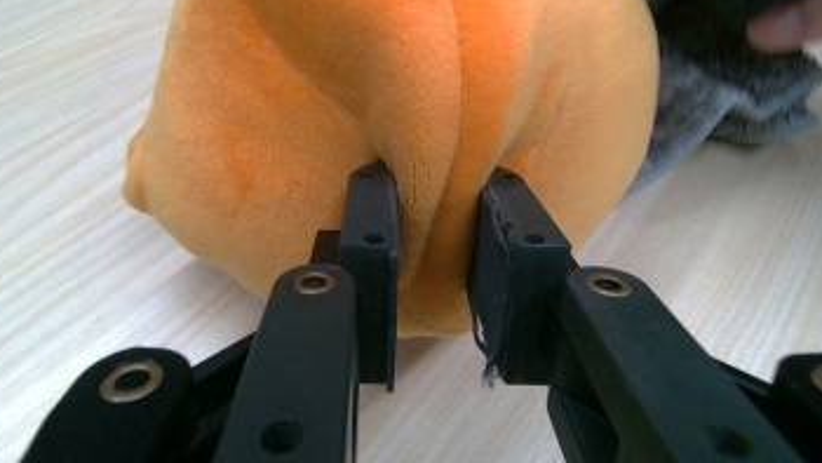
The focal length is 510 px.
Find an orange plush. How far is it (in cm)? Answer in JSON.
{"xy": [407, 50], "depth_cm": 10.0}
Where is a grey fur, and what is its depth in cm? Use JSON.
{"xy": [712, 95], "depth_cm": 18.0}
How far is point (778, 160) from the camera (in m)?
0.212
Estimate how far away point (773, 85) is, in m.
0.183
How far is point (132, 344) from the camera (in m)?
0.150
